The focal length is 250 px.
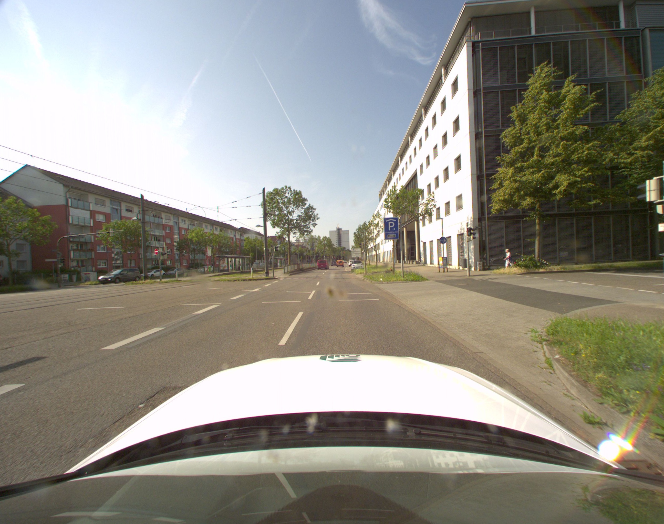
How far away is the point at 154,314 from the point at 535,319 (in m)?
10.3

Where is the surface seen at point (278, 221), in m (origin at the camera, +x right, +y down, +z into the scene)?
(-7.21, -4.75, 30.50)

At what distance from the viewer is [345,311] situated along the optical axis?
752 centimetres

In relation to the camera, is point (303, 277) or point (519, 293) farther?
point (303, 277)

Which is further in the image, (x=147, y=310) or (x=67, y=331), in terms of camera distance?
(x=147, y=310)

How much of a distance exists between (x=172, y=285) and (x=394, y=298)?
16923mm

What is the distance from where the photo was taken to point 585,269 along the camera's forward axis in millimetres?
15133

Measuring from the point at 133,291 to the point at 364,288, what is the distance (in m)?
13.3

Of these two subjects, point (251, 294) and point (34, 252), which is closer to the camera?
point (251, 294)

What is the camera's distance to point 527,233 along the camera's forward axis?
781 inches

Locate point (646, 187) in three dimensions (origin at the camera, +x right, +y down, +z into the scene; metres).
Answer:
(19.10, -4.46, 15.30)

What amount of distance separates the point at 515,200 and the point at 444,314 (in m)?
12.3

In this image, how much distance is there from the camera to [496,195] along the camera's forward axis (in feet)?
51.3

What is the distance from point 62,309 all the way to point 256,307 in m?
6.81

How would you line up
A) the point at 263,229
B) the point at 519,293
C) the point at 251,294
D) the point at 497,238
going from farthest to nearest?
the point at 263,229 → the point at 497,238 → the point at 251,294 → the point at 519,293

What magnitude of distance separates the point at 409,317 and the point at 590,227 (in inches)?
893

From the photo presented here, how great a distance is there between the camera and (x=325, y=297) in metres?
10.6

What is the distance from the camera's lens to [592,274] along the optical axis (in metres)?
13.4

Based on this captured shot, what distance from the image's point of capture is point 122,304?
374 inches

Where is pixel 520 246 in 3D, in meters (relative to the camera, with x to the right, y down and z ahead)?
(14.76, -1.09, 19.89)

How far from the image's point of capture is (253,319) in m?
6.69

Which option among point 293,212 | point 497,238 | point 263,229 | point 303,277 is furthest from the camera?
point 293,212

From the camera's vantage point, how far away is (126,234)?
33833 mm
